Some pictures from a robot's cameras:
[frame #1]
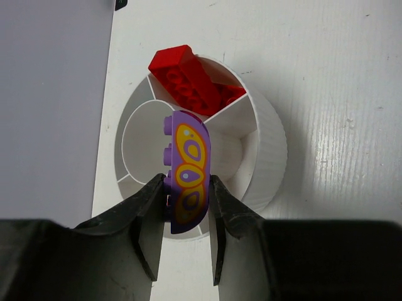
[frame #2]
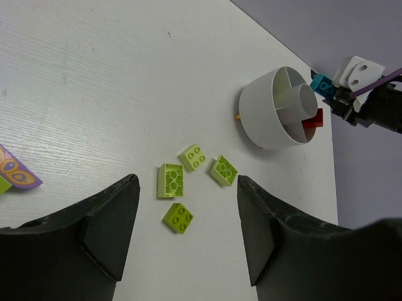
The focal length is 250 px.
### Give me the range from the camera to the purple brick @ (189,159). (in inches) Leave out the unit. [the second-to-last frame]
4.7

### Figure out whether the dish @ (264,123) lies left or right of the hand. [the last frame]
right

